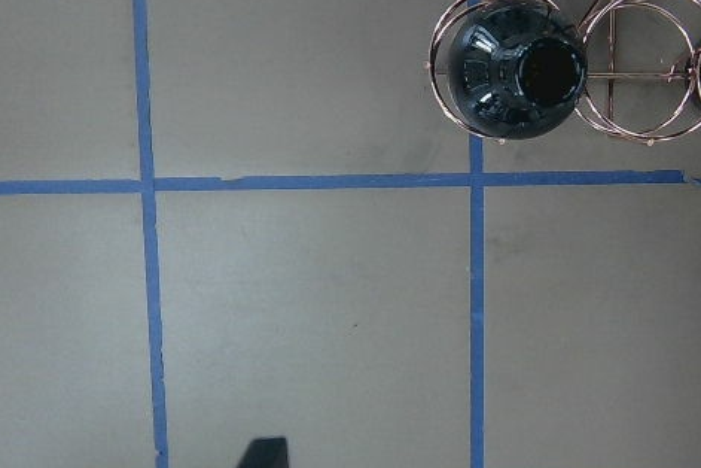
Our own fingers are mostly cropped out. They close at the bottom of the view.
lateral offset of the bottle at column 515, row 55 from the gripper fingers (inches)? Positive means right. +0.6
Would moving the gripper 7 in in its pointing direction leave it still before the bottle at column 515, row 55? Nope
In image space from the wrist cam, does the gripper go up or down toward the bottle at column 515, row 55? up
